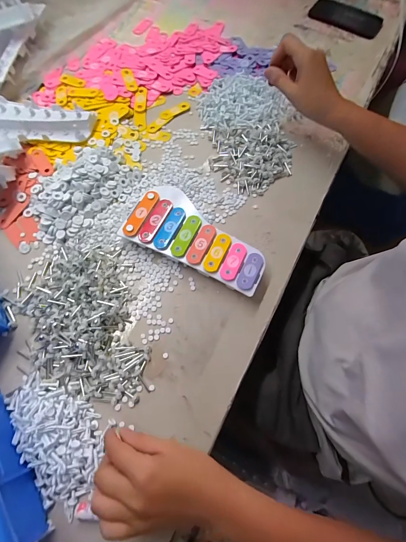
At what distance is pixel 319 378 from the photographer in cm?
39.4

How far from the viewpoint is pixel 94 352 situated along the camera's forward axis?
1.312 ft

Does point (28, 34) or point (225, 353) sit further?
point (28, 34)

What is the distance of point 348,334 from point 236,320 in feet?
0.50

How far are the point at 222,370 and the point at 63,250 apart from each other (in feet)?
1.04

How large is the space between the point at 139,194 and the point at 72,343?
0.27 meters

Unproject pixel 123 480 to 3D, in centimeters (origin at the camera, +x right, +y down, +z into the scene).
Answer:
(-7.9, 20.7, 28.2)

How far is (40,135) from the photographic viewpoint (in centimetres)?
51.6

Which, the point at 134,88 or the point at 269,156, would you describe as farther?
the point at 134,88

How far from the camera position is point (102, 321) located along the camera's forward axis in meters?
0.42

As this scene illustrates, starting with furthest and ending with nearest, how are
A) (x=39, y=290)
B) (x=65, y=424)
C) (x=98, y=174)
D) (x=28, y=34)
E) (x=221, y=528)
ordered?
1. (x=28, y=34)
2. (x=98, y=174)
3. (x=39, y=290)
4. (x=65, y=424)
5. (x=221, y=528)

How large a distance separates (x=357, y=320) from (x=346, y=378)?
7.7 centimetres

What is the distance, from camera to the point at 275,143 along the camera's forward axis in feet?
1.75

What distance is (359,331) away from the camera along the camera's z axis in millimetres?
368

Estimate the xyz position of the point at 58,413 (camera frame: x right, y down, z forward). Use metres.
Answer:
(-0.185, 0.183, 0.367)

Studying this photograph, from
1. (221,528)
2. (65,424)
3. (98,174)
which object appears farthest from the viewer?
(98,174)

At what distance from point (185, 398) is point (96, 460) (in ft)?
0.42

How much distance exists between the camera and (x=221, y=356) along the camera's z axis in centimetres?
40.8

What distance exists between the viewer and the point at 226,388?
39.4 cm

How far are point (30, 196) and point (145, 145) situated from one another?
0.738 feet

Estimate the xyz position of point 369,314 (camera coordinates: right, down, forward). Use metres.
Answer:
(0.216, 0.056, 0.369)

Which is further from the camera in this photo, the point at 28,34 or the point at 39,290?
the point at 28,34

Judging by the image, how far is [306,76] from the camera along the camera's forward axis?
43.2 centimetres
